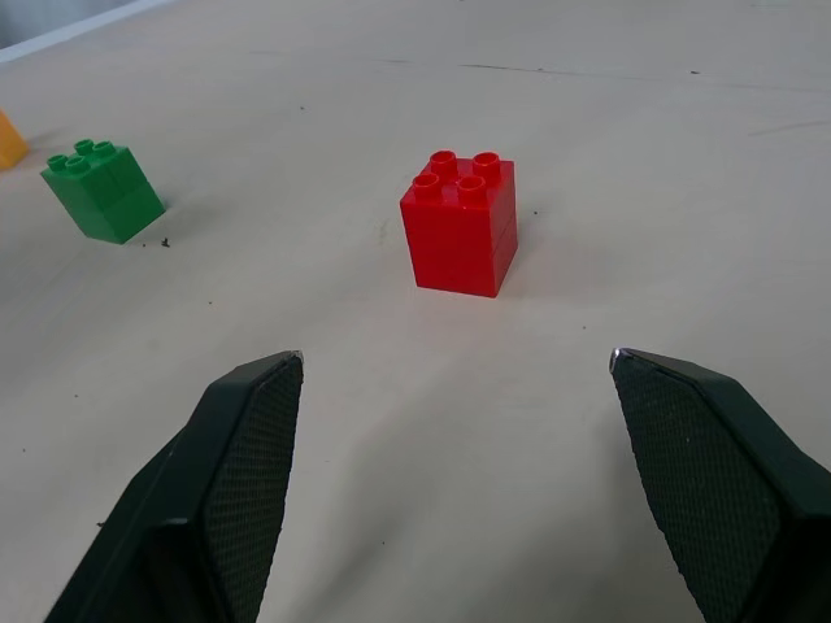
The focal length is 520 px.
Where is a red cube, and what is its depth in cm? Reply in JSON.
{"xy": [460, 204], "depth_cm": 15.6}
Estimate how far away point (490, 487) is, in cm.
12.2
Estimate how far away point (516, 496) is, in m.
0.12
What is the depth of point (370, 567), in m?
0.11
